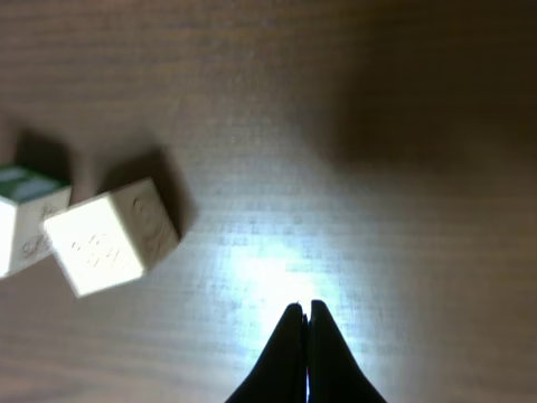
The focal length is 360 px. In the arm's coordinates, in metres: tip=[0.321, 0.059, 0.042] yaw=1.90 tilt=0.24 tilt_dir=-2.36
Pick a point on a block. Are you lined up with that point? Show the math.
Block: at (1, 199)
Spot straight below the gripper: (314, 257)
Gap right in the image: about -0.109 m
Gap up in the image: about 0.027 m
Image right, in the arm's axes = (cos(yaw), sin(yaw)) = (cos(1.90), sin(1.90)) = (-0.323, 0.946)
Image up, in the arm's axes = (-sin(yaw), cos(yaw)) = (-0.946, -0.323)
Move = gap right * image right + gap up * image up = -0.109 * (-0.323, 0.946) + 0.027 * (-0.946, -0.323) = (0.010, -0.112) m
Target = tip + move = (0.321, 0.059) + (0.010, -0.112) = (0.331, -0.053) m
Distance to move = sqrt(0.010^2 + (-0.112)^2) = 0.112 m
Lined up (within 0.02 m)? 0.112 >= 0.02, so no
